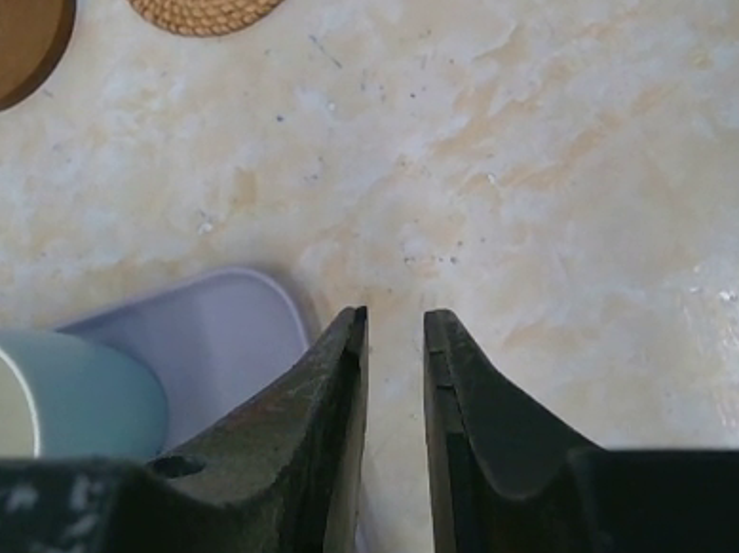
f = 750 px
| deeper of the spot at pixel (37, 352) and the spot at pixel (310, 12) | The spot at pixel (310, 12). |
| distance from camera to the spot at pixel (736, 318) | 12 inches. |
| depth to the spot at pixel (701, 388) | 12 inches. |
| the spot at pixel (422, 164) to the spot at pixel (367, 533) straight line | 6 inches. |
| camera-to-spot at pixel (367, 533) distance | 13 inches. |
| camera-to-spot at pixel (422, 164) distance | 13 inches. |
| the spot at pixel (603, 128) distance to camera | 12 inches. |
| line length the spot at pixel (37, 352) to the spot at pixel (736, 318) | 11 inches. |
